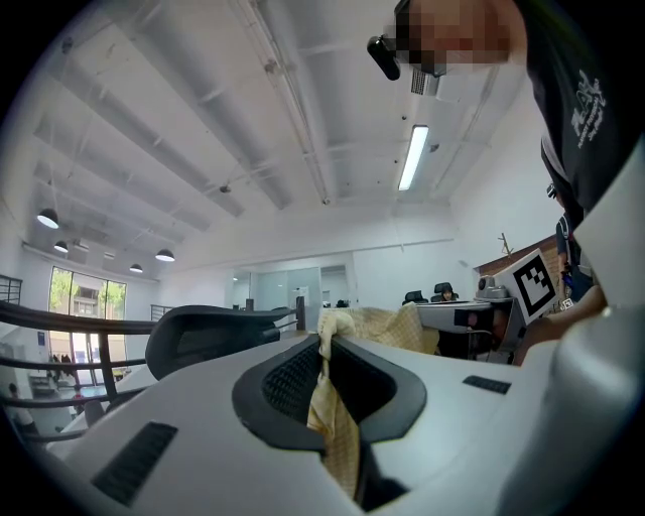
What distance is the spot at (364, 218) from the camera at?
approximately 3.40 m

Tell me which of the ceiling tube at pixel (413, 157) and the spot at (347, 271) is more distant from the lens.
the spot at (347, 271)

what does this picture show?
a wide fisheye view of a white office space with a checked cloth hanging over a dark chair by a white table and a person at the right edge.

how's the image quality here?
bright, with strong fisheye distortion and dark corners

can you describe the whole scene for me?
it's a bright, open office-like room with a high white ceiling, hanging lamps and tall windows on the left. in front there's a white table, dark mesh chairs and a yellowish checked cloth draped over one of them. a person in a dark t-shirt leans in at the right, and there's a black and white square marker near them.

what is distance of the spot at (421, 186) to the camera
approximately 2.90 m

